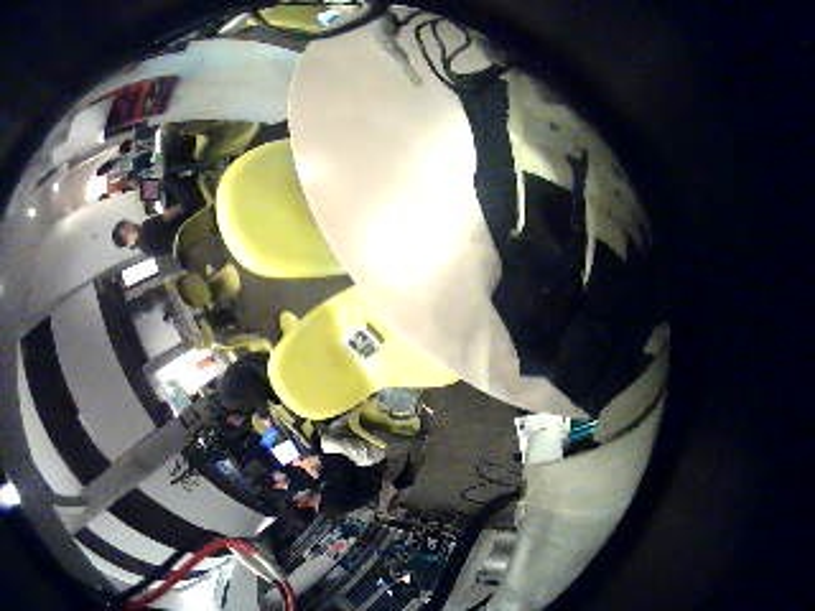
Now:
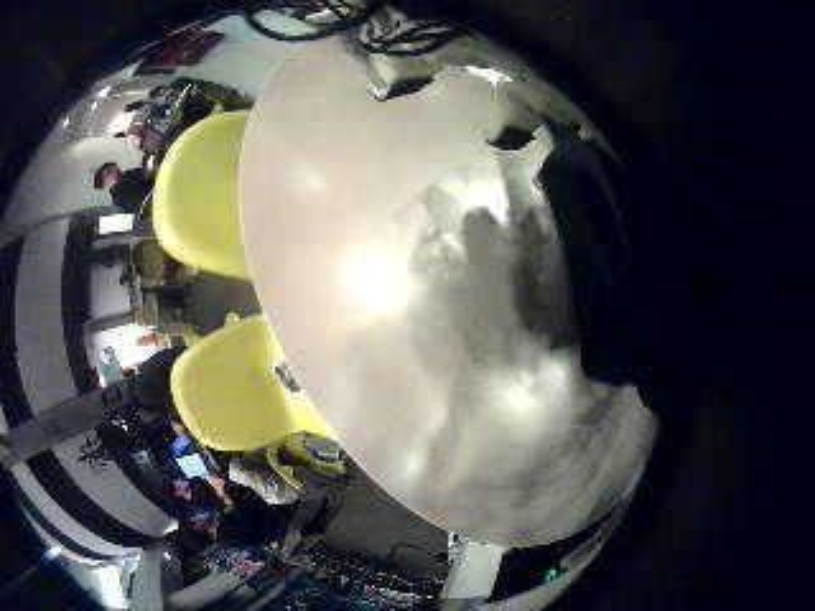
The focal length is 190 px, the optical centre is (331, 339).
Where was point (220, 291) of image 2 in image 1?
[264, 297]
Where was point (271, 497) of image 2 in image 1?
[362, 460]
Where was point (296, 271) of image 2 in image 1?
[382, 260]
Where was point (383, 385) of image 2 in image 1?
[445, 307]
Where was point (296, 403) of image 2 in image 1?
[370, 366]
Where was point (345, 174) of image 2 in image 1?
[396, 204]
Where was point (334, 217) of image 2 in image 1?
[398, 228]
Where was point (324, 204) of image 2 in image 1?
[390, 222]
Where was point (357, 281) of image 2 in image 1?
[419, 258]
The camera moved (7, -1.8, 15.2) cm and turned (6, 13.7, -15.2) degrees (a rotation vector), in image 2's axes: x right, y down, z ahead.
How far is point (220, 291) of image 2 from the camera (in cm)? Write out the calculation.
In image 1: (264, 297)
Lens distortion: too large to triangulate
Depth by eye ≈ 178.2 cm
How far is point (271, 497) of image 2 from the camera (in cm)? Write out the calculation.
In image 1: (362, 460)
Lens distortion: too large to triangulate
Depth by eye ≈ 85.0 cm
